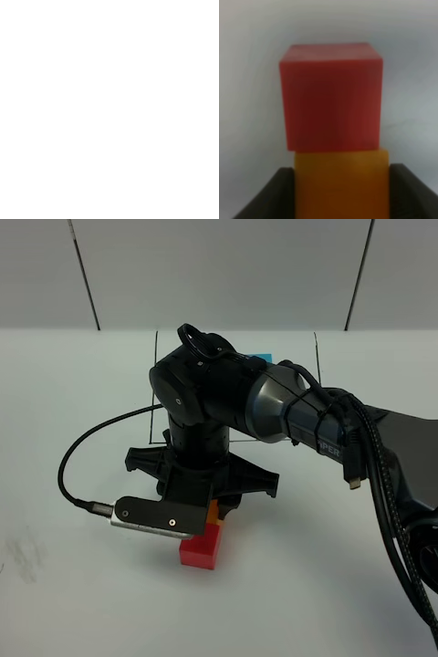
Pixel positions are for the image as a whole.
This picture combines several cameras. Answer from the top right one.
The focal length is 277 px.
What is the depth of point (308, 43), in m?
0.14
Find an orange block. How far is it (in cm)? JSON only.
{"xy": [340, 191], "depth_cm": 11.9}
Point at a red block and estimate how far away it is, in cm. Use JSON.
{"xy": [331, 98], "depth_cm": 11.0}
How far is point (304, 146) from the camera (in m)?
0.12
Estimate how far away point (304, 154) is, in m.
0.12
